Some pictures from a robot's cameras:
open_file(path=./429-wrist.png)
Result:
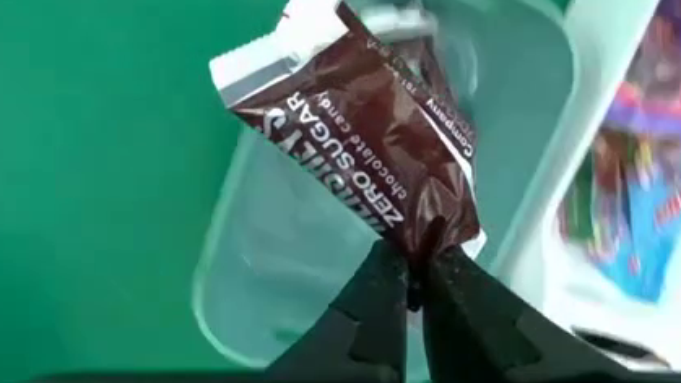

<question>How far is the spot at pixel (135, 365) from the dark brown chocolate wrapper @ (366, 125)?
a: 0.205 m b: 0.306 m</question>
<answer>a</answer>
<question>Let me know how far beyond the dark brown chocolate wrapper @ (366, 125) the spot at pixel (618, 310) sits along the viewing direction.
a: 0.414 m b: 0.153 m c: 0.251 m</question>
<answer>b</answer>
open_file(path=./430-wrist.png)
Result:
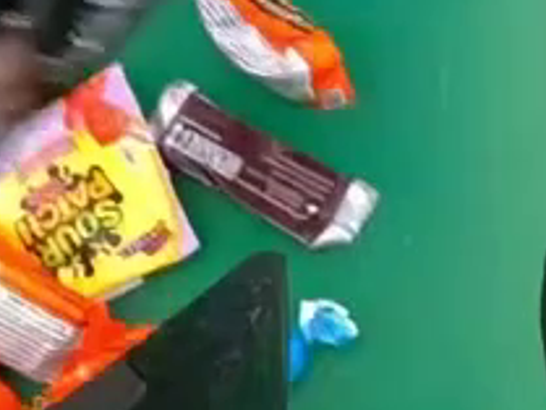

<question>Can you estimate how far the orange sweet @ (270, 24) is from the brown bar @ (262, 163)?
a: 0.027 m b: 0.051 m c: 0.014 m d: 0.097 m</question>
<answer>b</answer>
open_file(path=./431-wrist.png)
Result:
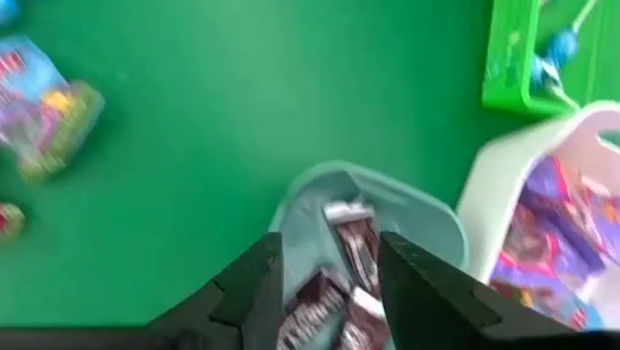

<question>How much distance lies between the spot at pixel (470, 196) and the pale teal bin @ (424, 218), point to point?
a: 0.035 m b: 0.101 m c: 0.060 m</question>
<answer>c</answer>
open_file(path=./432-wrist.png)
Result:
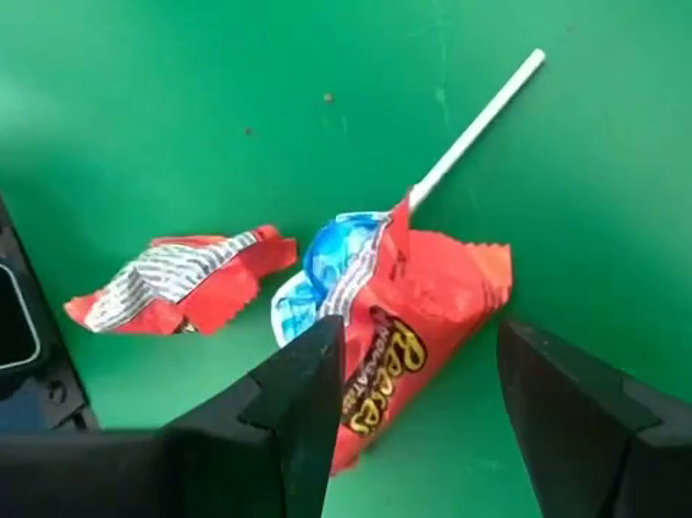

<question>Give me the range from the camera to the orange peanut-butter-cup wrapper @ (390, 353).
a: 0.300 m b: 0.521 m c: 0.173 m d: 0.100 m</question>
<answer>d</answer>
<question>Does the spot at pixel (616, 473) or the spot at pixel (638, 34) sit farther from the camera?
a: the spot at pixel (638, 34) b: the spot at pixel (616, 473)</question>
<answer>a</answer>
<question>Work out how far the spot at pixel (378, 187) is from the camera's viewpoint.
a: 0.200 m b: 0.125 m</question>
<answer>b</answer>
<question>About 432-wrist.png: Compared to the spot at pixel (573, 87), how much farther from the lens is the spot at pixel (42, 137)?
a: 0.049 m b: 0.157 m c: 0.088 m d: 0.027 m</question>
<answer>c</answer>
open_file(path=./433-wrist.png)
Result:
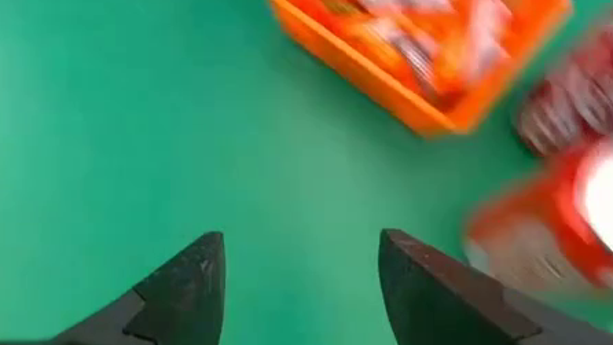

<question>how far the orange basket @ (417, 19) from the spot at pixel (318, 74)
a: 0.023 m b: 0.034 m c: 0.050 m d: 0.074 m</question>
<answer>d</answer>
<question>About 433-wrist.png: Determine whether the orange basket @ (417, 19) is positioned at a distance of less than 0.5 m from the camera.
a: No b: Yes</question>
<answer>b</answer>
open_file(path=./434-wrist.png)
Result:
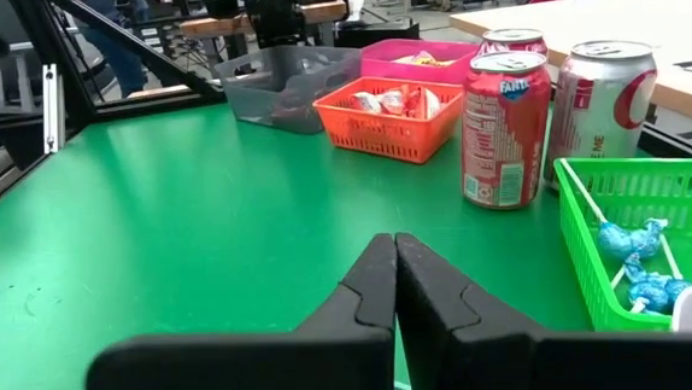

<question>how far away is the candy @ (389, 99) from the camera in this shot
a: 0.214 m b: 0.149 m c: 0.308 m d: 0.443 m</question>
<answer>d</answer>
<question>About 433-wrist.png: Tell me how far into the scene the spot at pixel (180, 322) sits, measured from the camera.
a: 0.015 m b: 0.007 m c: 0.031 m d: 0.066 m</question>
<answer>d</answer>
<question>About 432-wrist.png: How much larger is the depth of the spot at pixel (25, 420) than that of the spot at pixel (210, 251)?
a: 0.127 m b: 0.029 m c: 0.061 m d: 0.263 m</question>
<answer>c</answer>
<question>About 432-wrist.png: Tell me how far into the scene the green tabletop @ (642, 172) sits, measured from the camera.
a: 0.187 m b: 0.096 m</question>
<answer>b</answer>
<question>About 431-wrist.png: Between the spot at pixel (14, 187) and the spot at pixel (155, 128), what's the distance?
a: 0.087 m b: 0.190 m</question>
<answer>a</answer>
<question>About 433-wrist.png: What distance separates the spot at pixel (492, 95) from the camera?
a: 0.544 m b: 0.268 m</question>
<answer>b</answer>
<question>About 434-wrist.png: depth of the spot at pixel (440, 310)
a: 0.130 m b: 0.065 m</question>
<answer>b</answer>
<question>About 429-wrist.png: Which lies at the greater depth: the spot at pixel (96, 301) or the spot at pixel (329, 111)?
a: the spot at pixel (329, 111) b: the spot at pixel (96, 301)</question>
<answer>b</answer>
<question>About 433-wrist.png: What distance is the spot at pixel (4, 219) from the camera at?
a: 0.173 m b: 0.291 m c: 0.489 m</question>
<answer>b</answer>
